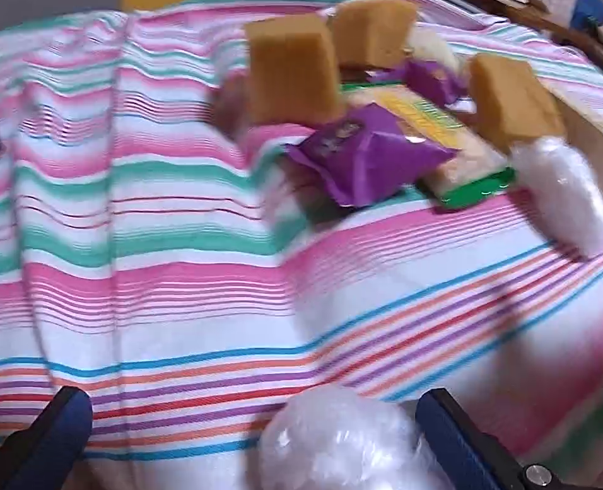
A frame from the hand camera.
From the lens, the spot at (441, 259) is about 0.155 m away.
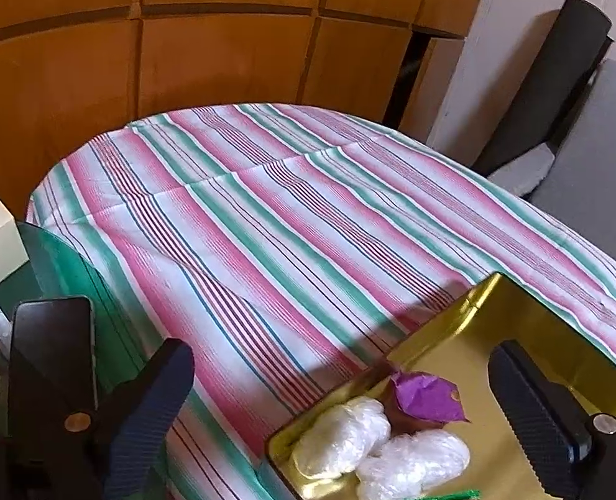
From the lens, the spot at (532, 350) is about 0.316 m away.
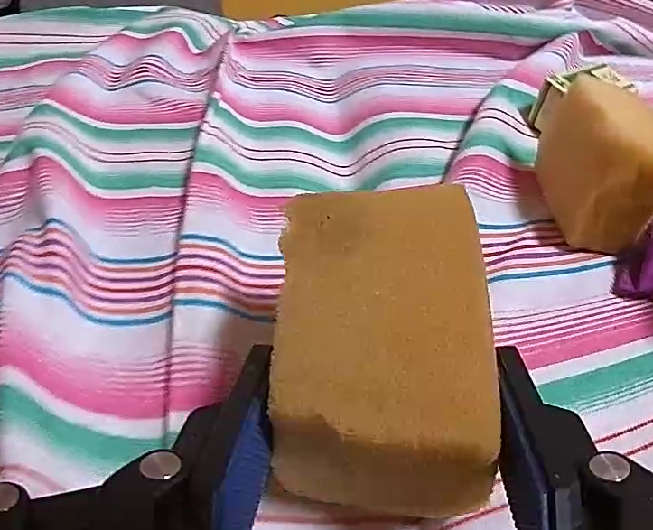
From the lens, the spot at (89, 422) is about 0.146 m away.
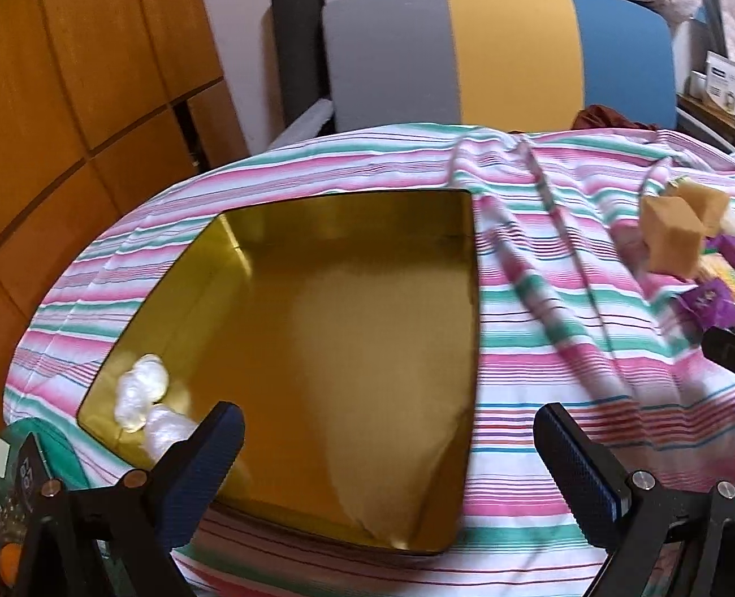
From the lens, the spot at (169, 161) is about 0.892 m away.
